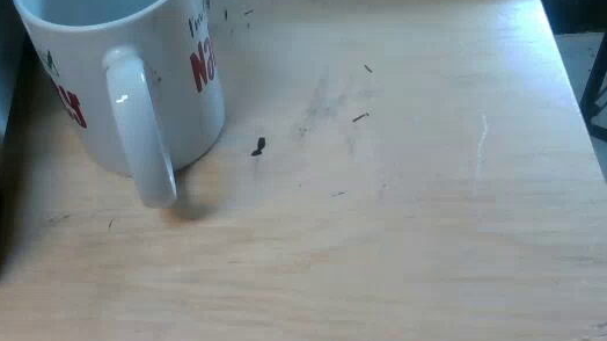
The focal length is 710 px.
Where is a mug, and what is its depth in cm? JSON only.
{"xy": [118, 34], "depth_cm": 29.4}
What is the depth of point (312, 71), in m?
0.400
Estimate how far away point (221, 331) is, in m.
0.315
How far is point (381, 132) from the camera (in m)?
0.368
